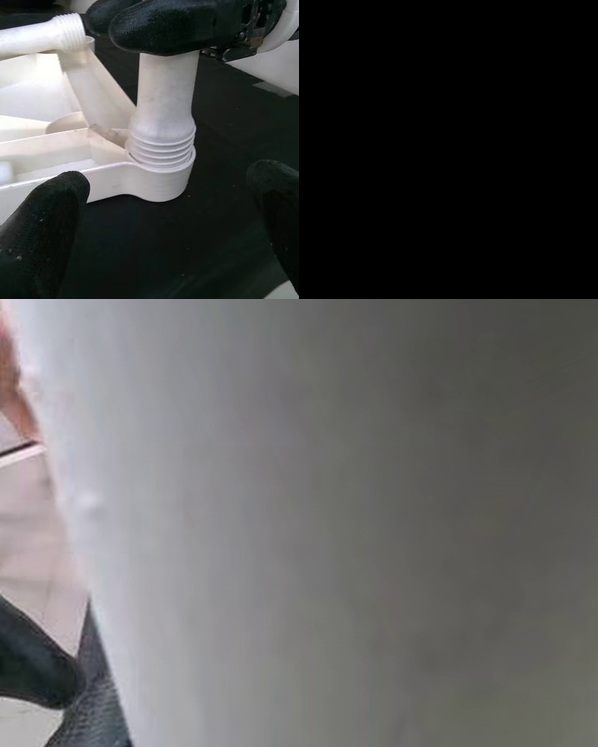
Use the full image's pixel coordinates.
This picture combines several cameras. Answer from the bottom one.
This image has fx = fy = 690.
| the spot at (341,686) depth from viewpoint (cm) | 5 |
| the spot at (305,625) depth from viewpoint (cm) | 5 |
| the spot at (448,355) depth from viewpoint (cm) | 4 |
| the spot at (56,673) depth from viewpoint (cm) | 18 |
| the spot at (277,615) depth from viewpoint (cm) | 5 |
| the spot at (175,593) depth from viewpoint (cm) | 5 |
